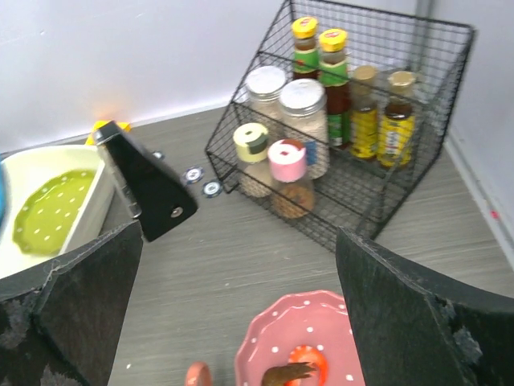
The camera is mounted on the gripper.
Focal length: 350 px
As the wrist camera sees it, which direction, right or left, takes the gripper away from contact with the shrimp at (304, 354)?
Left.

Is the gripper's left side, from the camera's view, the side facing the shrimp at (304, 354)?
No.

